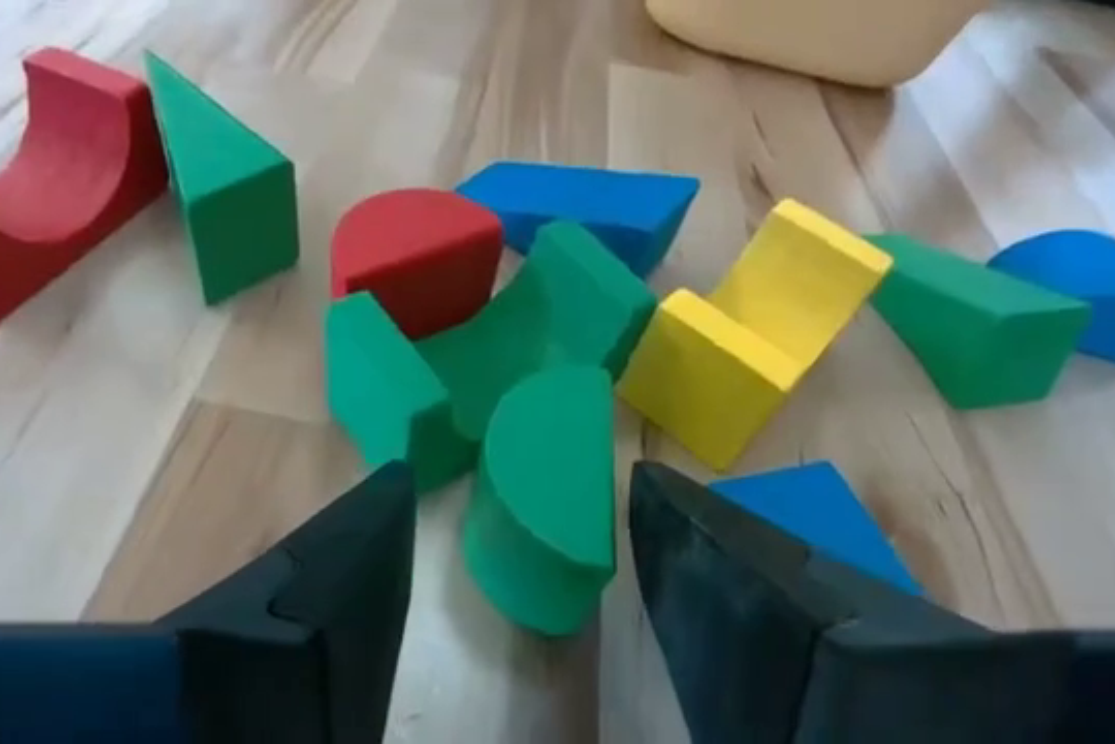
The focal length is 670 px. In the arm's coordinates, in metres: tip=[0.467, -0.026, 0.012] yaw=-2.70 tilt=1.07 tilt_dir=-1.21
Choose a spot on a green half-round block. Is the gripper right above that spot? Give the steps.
Green half-round block: pixel (542, 497)
Spot straight below the gripper: (530, 495)
Offset right in the picture ≈ 0.000 m
Offset up in the picture ≈ -0.005 m
Picture right, in the arm's axes = (cos(yaw), sin(yaw)) = (cos(-2.70), sin(-2.70)) = (-0.904, -0.427)
Picture up, in the arm's axes = (-sin(yaw), cos(yaw)) = (0.427, -0.904)
Move = offset right × picture right + offset up × picture up = 0.000 × (-0.904, -0.427) + (-0.005) × (0.427, -0.904) = (-0.002, 0.005) m
New position = tip + move = (0.467, -0.026) + (-0.002, 0.005) = (0.465, -0.021) m
Length of the move = √((-0.002)² + 0.005²) = 0.005 m
Lined up (within 0.02 m)? 0.005 < 0.02, so yes
